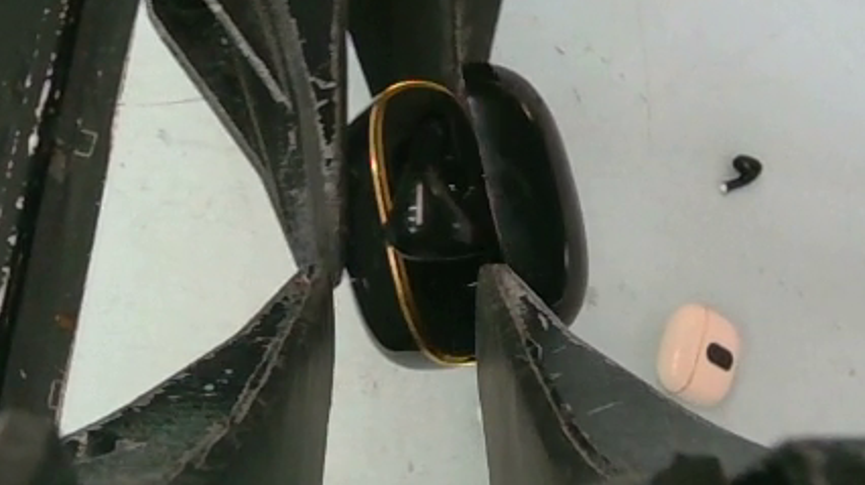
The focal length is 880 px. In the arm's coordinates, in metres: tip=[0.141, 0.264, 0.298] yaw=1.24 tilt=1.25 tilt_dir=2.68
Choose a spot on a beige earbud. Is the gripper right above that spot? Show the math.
Beige earbud: at (699, 337)
Where the gripper would land: (394, 286)
Gap right in the picture ≈ 0.267 m
Gap up in the picture ≈ 0.043 m (measured parallel to the ground, though from here the point appears below the landing spot)
Picture right, in the arm's axes = (cos(yaw), sin(yaw)) = (cos(1.24), sin(1.24)) = (0.325, 0.946)
Picture up, in the arm's axes = (-sin(yaw), cos(yaw)) = (-0.946, 0.325)
Move = gap right * picture right + gap up * picture up = 0.267 * (0.325, 0.946) + 0.043 * (-0.946, 0.325) = (0.046, 0.267) m
Goal = tip + move = (0.141, 0.264) + (0.046, 0.267) = (0.187, 0.531) m
Distance to move = sqrt(0.046^2 + 0.267^2) = 0.271 m
Lined up (within 0.02 m)? 0.271 >= 0.02, so no
